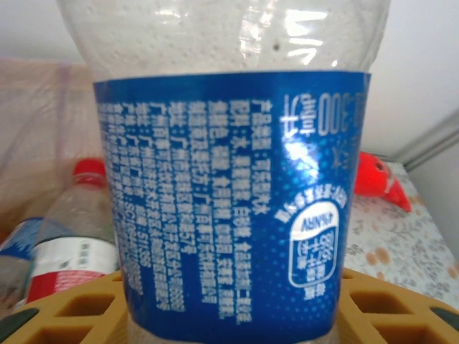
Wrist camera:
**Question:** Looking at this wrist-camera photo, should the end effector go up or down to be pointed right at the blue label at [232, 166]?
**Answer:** Up in the wrist-cam view.

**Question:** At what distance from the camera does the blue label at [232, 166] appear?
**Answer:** About 4.8 centimetres from the camera.

